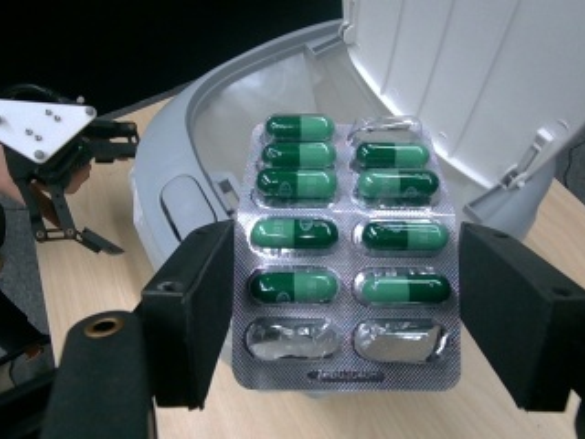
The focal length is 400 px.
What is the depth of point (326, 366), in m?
0.083
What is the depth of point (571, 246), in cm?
43.3
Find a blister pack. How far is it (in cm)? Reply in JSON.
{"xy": [346, 319], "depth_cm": 8.3}
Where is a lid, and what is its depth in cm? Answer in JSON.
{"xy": [505, 68], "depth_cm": 17.3}
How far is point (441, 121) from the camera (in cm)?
22.3
